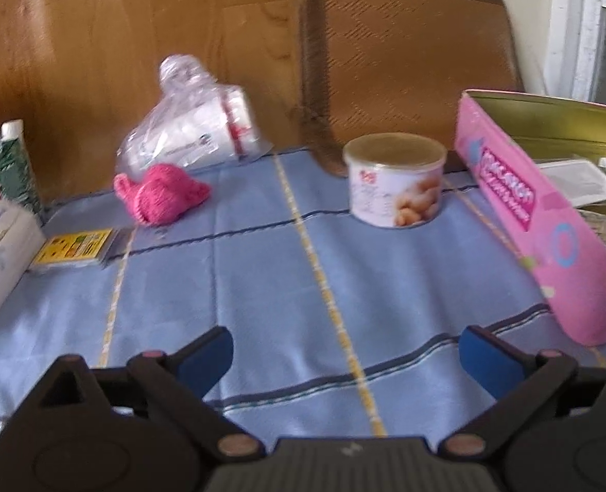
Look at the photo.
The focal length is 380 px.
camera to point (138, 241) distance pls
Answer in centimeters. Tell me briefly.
32.5 cm from the camera.
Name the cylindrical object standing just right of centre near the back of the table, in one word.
Can
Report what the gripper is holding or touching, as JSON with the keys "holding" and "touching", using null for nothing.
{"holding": null, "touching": null}
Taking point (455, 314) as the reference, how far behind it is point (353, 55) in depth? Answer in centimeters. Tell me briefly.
Approximately 22.9 cm.
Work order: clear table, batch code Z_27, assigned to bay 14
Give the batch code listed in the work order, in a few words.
Z_27
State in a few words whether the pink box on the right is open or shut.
Open
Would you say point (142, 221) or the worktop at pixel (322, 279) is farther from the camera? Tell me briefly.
Point (142, 221) sits farther back.
